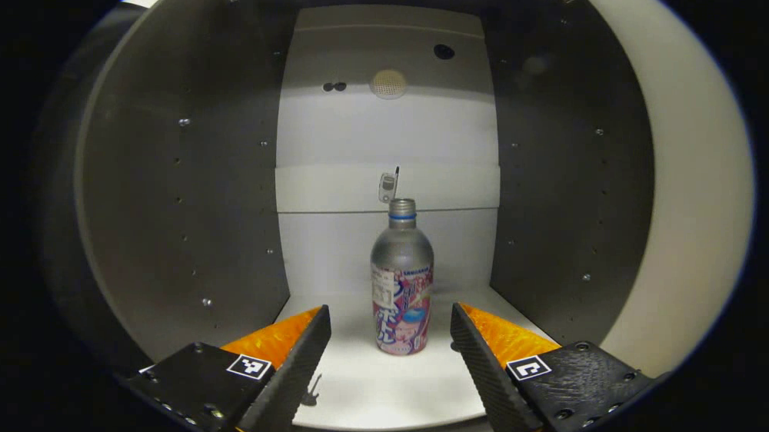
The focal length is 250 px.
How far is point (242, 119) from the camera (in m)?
0.214
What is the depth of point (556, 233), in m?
0.224
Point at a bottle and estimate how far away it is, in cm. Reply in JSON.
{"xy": [402, 283], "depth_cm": 20.3}
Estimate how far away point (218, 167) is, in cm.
17.7
